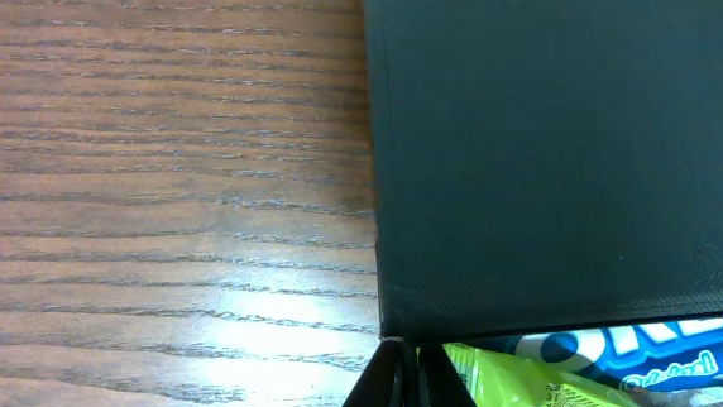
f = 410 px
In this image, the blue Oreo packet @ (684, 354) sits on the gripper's right.
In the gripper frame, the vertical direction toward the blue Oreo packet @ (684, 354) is down.
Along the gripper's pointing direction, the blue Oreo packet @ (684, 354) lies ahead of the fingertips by 0.026 meters.
